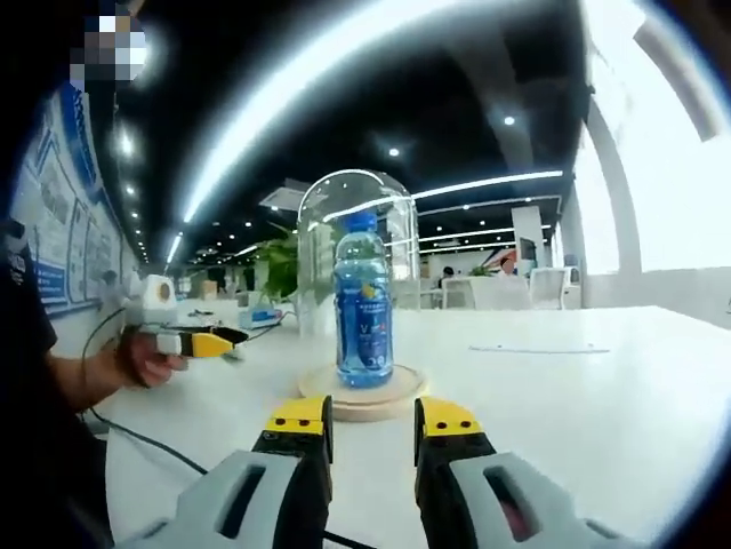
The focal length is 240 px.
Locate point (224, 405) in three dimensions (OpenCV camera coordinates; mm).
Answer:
(-176, 144, 217)

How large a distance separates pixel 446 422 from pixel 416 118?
3077 millimetres

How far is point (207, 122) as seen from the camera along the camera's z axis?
187.7cm

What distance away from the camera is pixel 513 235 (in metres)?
4.96

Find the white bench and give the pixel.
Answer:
[571,400]

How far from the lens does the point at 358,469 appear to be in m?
0.14

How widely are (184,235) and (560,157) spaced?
7832 mm

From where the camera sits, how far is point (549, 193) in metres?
3.70

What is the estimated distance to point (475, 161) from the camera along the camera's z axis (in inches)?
122.80

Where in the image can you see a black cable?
(163, 446)

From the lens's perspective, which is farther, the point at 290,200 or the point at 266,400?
the point at 290,200

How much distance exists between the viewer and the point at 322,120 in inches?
93.13

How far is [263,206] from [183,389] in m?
4.63

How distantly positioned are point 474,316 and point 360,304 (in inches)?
28.93

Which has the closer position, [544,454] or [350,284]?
[544,454]

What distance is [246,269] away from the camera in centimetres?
482.1

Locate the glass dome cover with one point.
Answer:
(355, 269)

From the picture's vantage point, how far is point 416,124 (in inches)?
97.19

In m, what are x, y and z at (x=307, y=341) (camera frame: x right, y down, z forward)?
(-0.168, 0.148, 0.577)

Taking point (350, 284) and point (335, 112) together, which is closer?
point (350, 284)
